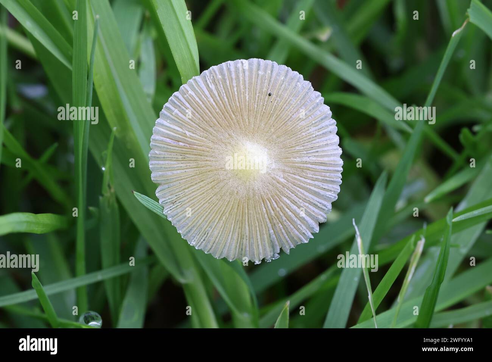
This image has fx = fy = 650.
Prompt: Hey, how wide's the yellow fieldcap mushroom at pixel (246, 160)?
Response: 3.4 centimeters

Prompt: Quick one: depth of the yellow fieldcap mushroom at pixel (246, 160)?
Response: 11.3 centimeters

